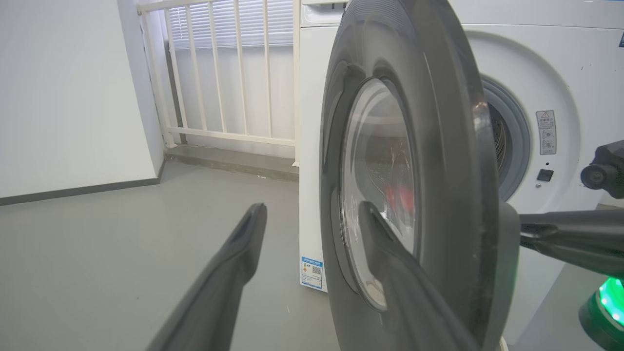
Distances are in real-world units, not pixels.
Query: distance point (78, 127) and point (215, 102)
Result: About 0.78 meters apart.
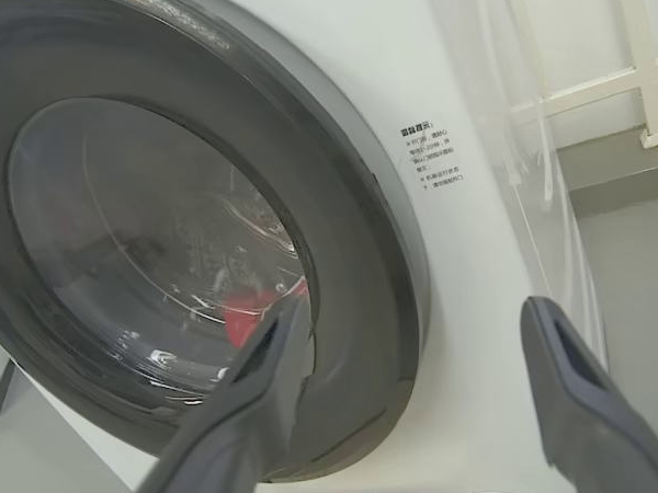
Query: distance point (244, 73) and point (590, 204)
Result: About 1.04 meters apart.
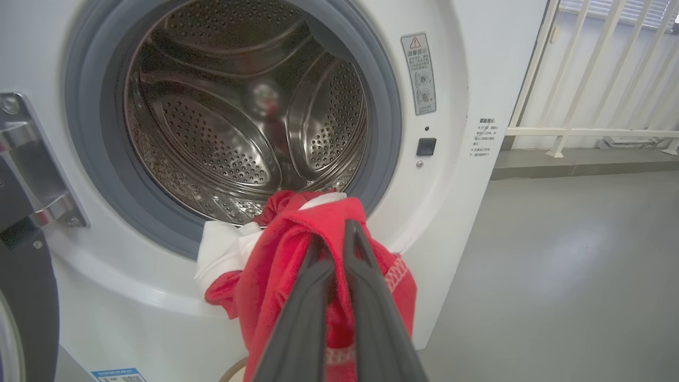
Query: distance point (521, 34) and point (511, 203)
Result: About 1.09 meters apart.
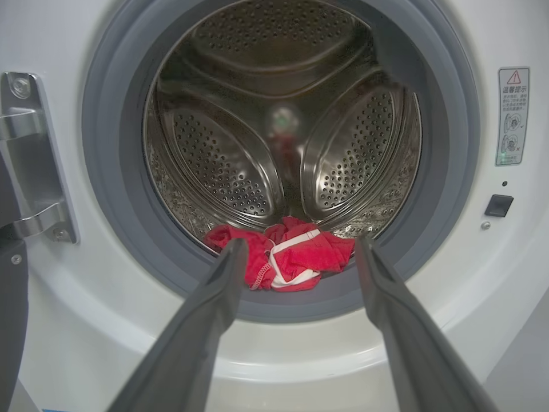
Query: distance point (426, 341) and point (332, 61)
Result: About 0.55 meters apart.
